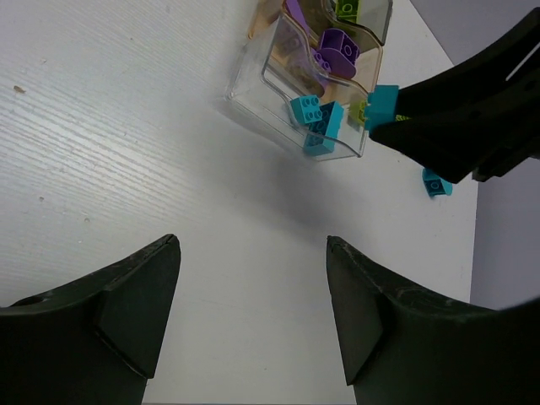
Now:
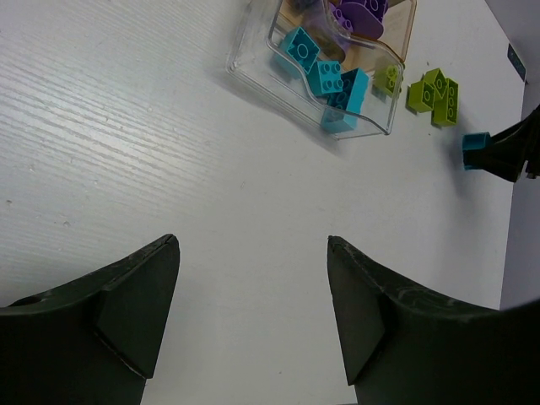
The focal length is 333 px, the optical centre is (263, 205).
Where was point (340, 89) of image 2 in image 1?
[320, 119]
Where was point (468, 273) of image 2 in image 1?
[437, 289]
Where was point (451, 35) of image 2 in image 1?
[416, 78]
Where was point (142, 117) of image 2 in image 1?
[153, 134]
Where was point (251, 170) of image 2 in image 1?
[243, 183]
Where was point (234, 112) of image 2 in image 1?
[229, 134]
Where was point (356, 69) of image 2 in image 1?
[333, 102]
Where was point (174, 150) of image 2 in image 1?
[179, 163]
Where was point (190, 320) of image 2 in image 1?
[187, 312]
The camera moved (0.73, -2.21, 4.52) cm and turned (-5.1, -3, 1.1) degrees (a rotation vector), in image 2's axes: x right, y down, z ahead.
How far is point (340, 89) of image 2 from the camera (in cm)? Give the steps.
In image 1: (320, 119)
Lens distortion: small
Corrected for the turn = (320, 119) rotated by (5.1, 3, -1.1) degrees = (338, 84)
Parallax in y = 84 - 89 = -5 px, too small to triangulate
Estimated depth ≈ 34.6 cm
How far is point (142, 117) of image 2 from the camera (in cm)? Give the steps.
In image 1: (153, 134)
Lens distortion: small
Corrected for the turn = (153, 134) rotated by (5.1, 3, -1.1) degrees = (168, 106)
Parallax in x = 168 - 142 = 26 px
Pixels from centre = 168 - 263 = -95 px
Depth = (focal length · move right - pixels from centre · move ahead) / parallax = (333 · 0.73 - (-95) · 4.52) / 26 = (243.09 - (-429.4)) / 26 = 672.49 / 26 = 25.9 cm
